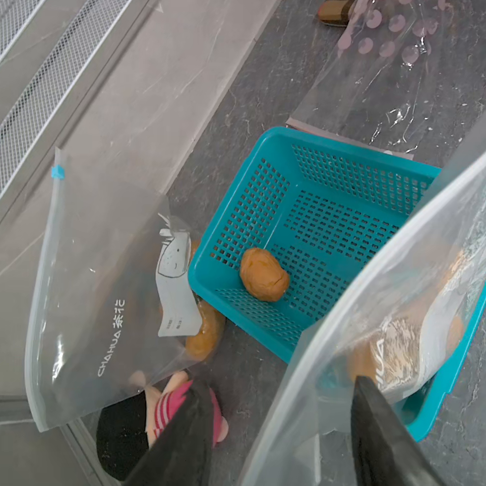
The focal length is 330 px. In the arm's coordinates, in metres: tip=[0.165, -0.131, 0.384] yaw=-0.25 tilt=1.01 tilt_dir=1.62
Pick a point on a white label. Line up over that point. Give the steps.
White label: at (181, 321)
Spot straight below the gripper: (282, 400)
Error right in the picture ≈ -0.257 m
Error up in the picture ≈ 0.079 m
Picture right, in the arm's axes = (cos(yaw), sin(yaw)) = (cos(-0.25), sin(-0.25)) = (0.969, -0.247)
Picture up, in the arm's axes = (-sin(yaw), cos(yaw)) = (0.247, 0.969)
Move = error right * picture right + error up * picture up = -0.257 * (0.969, -0.247) + 0.079 * (0.247, 0.969) = (-0.230, 0.140) m
New position = tip + move = (0.165, -0.131) + (-0.230, 0.140) = (-0.065, 0.009) m
Distance to move = sqrt((-0.230)^2 + 0.140^2) = 0.269 m
Already lined up (within 0.02 m)? 0.269 >= 0.02, so no
